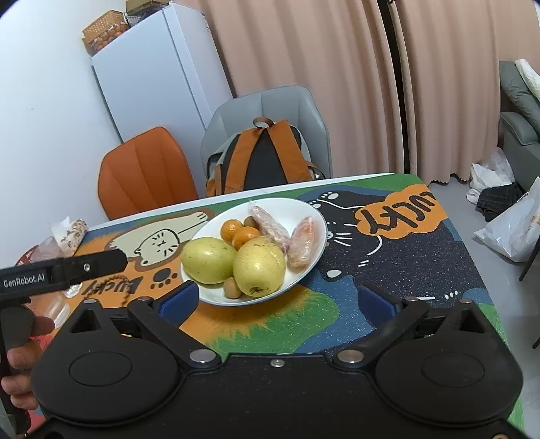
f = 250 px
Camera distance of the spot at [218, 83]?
118.7 centimeters
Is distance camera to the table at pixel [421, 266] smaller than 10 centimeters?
no
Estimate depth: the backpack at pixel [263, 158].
75.0 centimeters
